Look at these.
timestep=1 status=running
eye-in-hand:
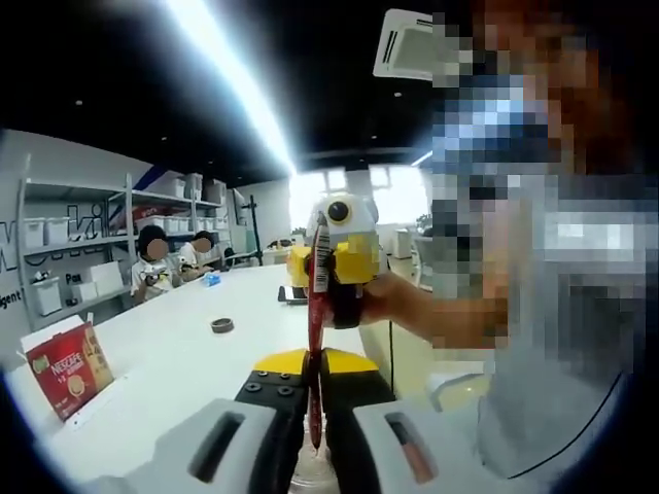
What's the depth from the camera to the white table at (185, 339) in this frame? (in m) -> 0.58
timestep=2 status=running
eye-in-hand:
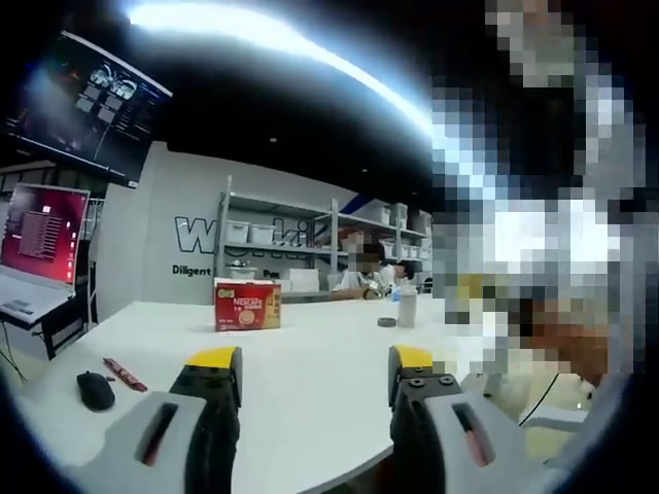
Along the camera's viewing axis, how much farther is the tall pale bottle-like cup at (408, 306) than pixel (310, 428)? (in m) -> 0.57
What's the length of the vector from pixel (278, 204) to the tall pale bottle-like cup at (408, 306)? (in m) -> 2.24
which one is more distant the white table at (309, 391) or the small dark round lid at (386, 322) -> small dark round lid
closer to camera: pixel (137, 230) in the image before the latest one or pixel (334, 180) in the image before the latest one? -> pixel (137, 230) in the image before the latest one
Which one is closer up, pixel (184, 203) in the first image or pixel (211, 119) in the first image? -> pixel (211, 119) in the first image
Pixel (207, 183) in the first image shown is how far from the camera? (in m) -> 4.21
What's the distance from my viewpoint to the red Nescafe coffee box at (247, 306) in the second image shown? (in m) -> 0.72
